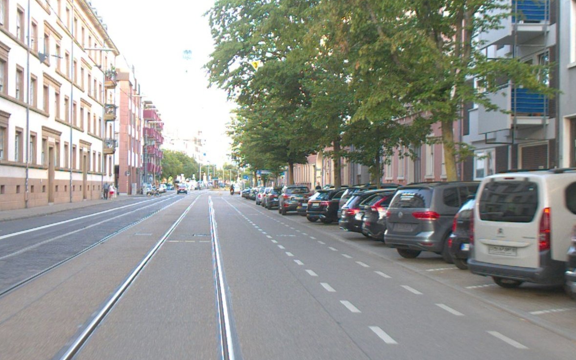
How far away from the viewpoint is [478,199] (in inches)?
498

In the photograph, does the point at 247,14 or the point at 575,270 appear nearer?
the point at 575,270

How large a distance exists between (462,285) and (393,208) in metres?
4.97

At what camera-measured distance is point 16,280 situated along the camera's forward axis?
11.7 metres

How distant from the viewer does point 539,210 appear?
11413 mm

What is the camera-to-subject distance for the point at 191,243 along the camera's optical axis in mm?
19898

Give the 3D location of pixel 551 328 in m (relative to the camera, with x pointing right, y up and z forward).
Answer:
(2.99, -1.61, 9.27)

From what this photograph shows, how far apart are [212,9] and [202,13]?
1.75 feet

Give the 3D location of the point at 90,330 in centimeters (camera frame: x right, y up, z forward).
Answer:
(-198, -145, 782)

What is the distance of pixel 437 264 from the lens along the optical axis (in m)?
15.7

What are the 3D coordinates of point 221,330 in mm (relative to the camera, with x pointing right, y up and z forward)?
(-683, -1473, 8098)

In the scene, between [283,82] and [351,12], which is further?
[283,82]

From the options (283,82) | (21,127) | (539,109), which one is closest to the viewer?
(539,109)

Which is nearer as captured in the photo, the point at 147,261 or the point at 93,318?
the point at 93,318

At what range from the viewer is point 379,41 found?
1890cm

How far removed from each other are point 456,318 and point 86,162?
59.8 meters

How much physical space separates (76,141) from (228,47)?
29612 millimetres

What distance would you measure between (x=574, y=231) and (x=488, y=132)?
2108 cm

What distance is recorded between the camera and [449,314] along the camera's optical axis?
32.6ft

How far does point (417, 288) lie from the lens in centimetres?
1232

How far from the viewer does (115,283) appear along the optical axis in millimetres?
11602

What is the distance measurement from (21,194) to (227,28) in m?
14.6

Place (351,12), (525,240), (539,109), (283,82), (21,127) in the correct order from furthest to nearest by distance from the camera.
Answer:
(21,127) → (283,82) → (539,109) → (351,12) → (525,240)
